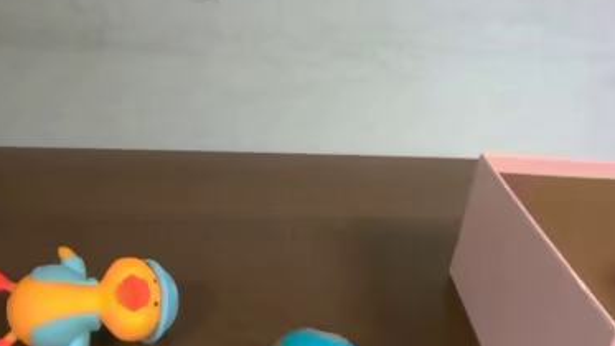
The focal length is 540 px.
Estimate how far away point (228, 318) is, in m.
0.372
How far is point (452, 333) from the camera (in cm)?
36.5
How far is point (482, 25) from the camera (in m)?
0.556
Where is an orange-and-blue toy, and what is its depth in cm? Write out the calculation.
Position in the image: (61, 303)
Endpoints: (7, 309), (177, 309)
Apparent span = 177 - 7 = 170 px
Real span ~ 10.0 cm
Depth = focal length * real span / apparent span = 540 * 10.0 / 170 = 31.8 cm
